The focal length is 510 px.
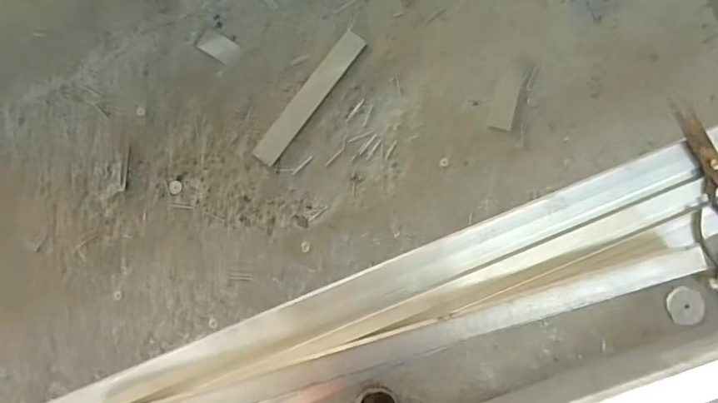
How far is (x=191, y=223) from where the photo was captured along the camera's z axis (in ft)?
3.441

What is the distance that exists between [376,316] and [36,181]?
91.0 centimetres

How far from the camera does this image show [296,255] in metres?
1.025

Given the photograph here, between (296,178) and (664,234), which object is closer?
(664,234)

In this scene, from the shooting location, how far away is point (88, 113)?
3.614 ft

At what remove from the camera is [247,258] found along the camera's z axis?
1033 millimetres

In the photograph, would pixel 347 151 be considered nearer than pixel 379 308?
No

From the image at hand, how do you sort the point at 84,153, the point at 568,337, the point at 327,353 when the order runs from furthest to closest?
1. the point at 84,153
2. the point at 568,337
3. the point at 327,353

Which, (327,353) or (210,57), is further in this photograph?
(210,57)

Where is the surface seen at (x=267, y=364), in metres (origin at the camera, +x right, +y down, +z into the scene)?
(-0.091, 0.162, 0.504)

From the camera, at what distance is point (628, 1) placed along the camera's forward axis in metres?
1.051

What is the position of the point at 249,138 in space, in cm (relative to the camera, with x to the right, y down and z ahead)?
(-23.1, -13.3, 107.1)

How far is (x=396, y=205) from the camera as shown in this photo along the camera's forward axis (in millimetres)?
1032

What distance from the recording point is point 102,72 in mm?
1133

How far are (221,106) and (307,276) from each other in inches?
15.96

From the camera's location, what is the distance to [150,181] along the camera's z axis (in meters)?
1.068

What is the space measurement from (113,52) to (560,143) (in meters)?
0.985

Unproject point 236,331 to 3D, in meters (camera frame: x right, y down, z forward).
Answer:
(-0.124, 0.132, 0.513)

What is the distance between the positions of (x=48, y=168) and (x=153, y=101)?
0.260m

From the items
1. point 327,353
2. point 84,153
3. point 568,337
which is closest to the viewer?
point 327,353

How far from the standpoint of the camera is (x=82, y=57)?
1145 millimetres

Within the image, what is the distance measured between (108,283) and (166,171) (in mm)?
255

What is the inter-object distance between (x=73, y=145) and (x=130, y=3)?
0.344 meters
